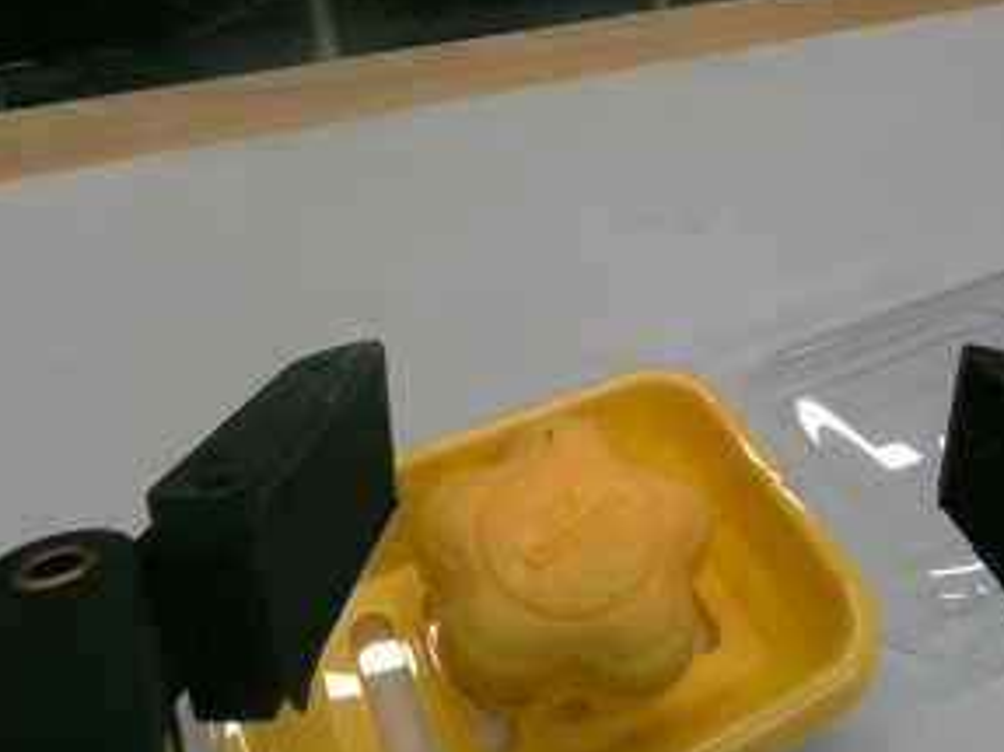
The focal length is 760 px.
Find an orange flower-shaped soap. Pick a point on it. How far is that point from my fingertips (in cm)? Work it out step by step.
Where the fingertips would meet: pixel (659, 397), depth ≈ 11.4 cm
Orange flower-shaped soap: pixel (564, 554), depth ≈ 15.3 cm
Forward = object depth - fingertip depth = 15.3 - 11.4 = 3.9 cm
Right of the fingertips ≈ -1.6 cm
Down from the fingertips ≈ 3.4 cm
Straight-line distance = sqrt(forward^2 + right^2 + down^2) = sqrt(3.9^2 + (-1.6)^2 + 3.4^2) = 5.4 cm
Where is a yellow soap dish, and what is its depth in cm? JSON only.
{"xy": [806, 617], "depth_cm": 17.0}
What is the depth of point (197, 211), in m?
0.285
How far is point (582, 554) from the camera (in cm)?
15.3
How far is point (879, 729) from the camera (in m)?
0.178
